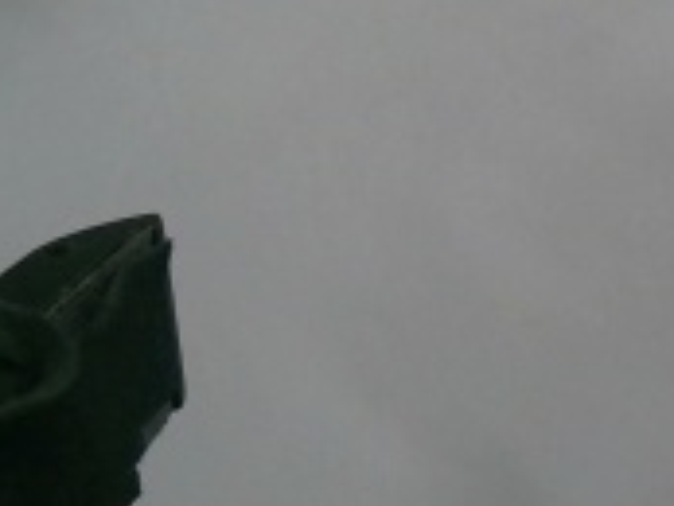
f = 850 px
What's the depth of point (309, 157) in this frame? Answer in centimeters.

25.1 centimeters.

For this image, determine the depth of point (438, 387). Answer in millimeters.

203 millimeters.

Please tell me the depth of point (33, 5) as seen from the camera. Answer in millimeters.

314 millimeters.

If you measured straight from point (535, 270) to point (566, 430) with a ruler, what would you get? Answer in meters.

0.043 meters.

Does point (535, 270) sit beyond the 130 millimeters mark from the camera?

Yes.

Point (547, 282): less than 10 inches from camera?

Yes.

